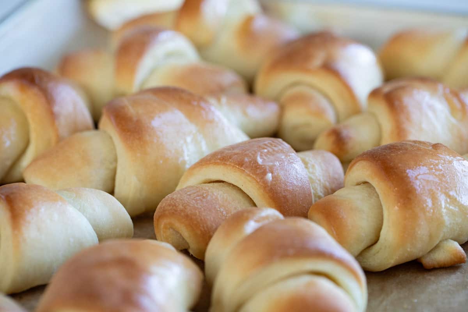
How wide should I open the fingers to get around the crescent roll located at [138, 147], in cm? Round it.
5 centimeters
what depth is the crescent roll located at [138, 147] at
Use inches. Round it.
13 inches
